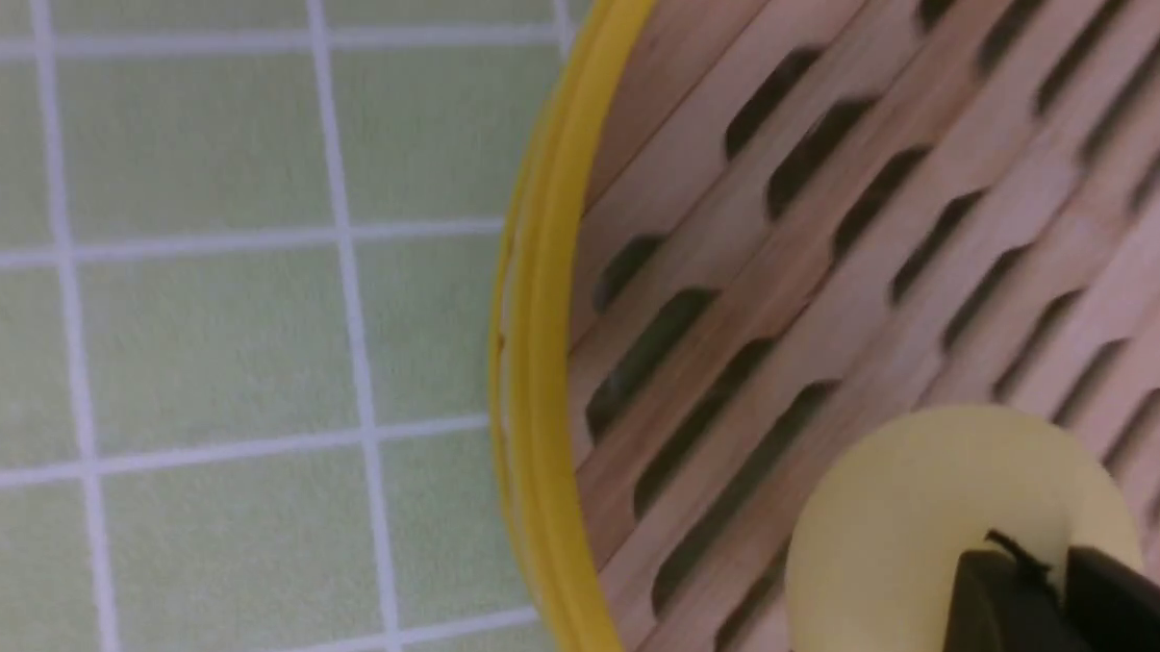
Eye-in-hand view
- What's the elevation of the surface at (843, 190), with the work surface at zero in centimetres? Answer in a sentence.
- The surface at (843, 190) is 3.4cm above the work surface.
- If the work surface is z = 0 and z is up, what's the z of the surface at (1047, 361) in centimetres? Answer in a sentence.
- Measured up from the work surface, the surface at (1047, 361) is at 3.3cm.
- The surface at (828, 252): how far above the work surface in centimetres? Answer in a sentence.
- The surface at (828, 252) is 3.5cm above the work surface.
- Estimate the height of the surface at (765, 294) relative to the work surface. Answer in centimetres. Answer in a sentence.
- The surface at (765, 294) is 3.7cm above the work surface.
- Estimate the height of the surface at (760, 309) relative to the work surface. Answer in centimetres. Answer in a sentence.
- Measured up from the work surface, the surface at (760, 309) is at 3.7cm.
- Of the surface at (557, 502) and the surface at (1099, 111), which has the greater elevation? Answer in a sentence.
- Of the surface at (557, 502) and the surface at (1099, 111), the surface at (557, 502) is higher.
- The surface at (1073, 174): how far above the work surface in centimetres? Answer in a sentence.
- Relative to the work surface, the height of the surface at (1073, 174) is 3.3cm.
